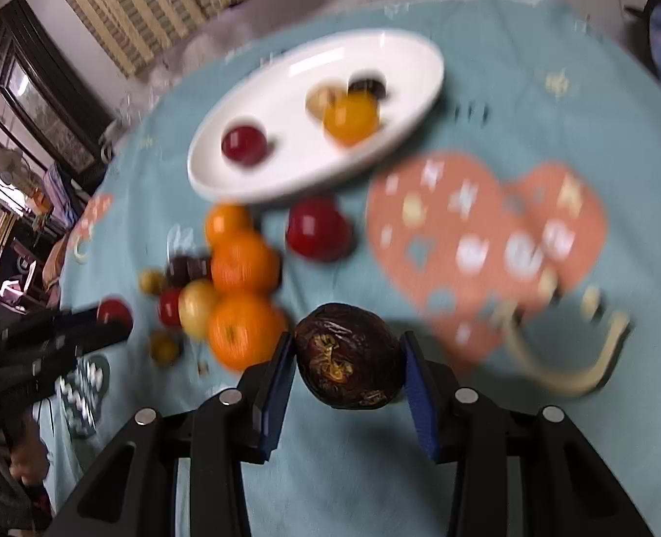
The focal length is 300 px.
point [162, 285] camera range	0.234 meters
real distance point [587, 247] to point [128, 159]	0.652 meters
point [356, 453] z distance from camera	0.128 meters
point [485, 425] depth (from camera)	0.060 meters
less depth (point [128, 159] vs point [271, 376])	Point [271, 376]
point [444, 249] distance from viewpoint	0.155 meters
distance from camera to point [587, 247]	0.116 meters
